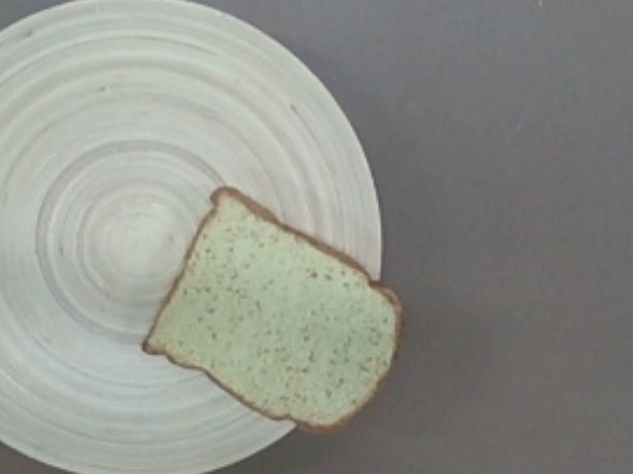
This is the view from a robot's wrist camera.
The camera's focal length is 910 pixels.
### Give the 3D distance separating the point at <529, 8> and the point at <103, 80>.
26.1 cm

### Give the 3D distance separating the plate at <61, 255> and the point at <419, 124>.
24.0 cm

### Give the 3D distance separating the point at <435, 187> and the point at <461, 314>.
8.5 cm

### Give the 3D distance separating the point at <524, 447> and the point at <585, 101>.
23.1 cm

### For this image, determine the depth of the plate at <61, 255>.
56.6 cm

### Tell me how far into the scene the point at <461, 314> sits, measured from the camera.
60.5 cm

